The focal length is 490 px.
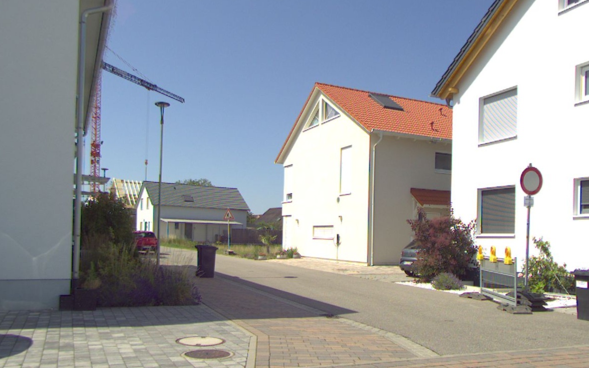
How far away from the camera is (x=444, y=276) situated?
13.9m

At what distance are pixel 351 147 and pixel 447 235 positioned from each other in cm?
829

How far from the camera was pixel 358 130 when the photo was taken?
22.8 meters

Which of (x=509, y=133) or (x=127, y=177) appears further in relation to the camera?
(x=127, y=177)

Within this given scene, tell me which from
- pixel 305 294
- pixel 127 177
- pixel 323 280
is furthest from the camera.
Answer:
pixel 127 177

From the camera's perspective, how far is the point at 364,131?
2236 cm

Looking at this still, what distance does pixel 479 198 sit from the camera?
16120 millimetres

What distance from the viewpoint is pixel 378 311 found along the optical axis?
374 inches

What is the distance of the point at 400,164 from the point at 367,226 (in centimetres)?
326

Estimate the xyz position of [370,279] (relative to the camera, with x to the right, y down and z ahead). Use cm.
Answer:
(236, 287, 1525)

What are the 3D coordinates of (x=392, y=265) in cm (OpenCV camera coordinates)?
(409, 329, 2055)

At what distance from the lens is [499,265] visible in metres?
10.7

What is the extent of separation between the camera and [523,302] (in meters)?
10.2

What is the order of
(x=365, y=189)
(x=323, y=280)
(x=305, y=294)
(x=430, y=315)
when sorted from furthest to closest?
(x=365, y=189)
(x=323, y=280)
(x=305, y=294)
(x=430, y=315)

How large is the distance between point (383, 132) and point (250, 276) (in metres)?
10.1

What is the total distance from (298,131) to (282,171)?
307 centimetres

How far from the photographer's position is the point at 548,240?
44.2 feet

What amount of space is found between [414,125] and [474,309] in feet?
48.2

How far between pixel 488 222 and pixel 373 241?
7018 mm

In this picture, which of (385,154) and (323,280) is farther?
(385,154)

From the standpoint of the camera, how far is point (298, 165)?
28527mm

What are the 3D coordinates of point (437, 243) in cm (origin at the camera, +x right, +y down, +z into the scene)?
(452, 180, 1556)

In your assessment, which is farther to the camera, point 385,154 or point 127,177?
point 127,177
